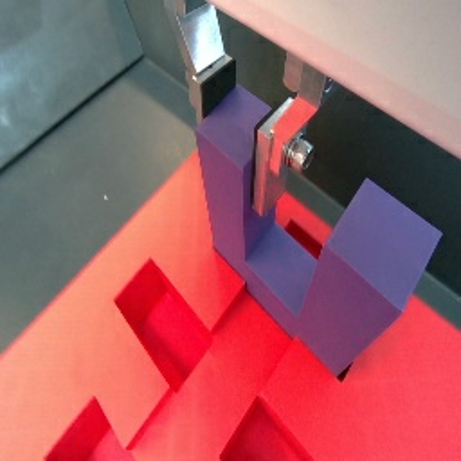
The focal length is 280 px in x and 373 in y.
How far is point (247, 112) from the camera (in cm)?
13.3
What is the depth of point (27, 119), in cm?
34.3
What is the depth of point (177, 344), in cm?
22.0
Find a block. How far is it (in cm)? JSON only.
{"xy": [368, 272], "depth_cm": 9.8}
